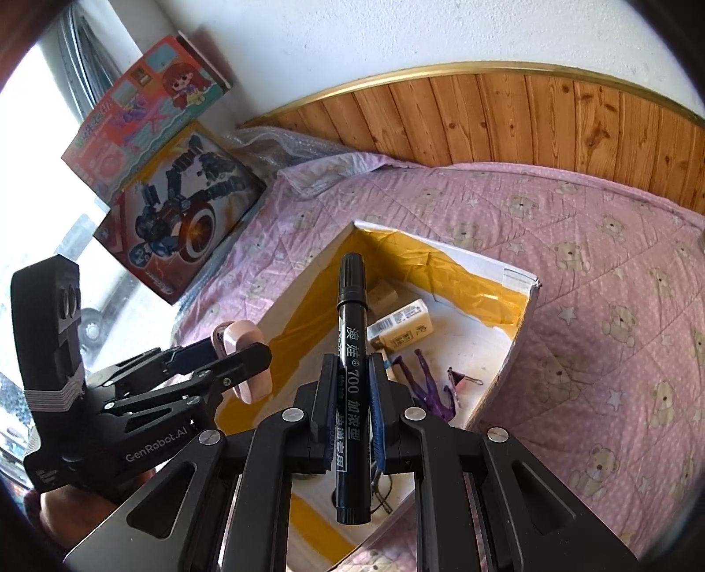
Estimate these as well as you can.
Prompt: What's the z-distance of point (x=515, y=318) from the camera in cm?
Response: 23.7 centimeters

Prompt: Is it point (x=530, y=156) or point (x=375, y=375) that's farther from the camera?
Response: point (x=530, y=156)

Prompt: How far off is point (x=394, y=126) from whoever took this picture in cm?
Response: 51.4 centimeters

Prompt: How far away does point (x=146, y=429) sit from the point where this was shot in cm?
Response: 7.6 centimeters

